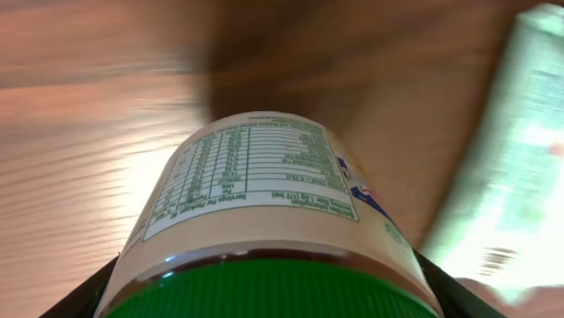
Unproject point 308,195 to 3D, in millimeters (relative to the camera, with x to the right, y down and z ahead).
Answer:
(5, 7, 65)

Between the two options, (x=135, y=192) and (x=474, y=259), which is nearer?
(x=135, y=192)

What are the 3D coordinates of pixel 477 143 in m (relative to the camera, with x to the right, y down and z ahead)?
(0.087, -0.007, 0.164)

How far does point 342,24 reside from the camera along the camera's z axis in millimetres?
135

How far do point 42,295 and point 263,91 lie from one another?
0.149m

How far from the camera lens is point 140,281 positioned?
55mm

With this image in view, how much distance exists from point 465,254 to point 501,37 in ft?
0.349

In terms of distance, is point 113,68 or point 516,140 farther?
point 516,140

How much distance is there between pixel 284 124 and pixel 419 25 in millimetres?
84

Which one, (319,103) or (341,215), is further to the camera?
(319,103)

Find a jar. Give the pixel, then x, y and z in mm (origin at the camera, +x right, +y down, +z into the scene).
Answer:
[256,192], at (-5, 6, 65)

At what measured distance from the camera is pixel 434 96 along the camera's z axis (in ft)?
0.498

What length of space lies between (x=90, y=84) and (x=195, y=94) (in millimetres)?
40

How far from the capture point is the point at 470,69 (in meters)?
0.149

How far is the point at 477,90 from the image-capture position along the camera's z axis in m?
0.153

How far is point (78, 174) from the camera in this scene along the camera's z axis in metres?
0.147

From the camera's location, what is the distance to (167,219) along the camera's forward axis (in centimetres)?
6.5

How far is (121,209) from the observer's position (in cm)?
15.6
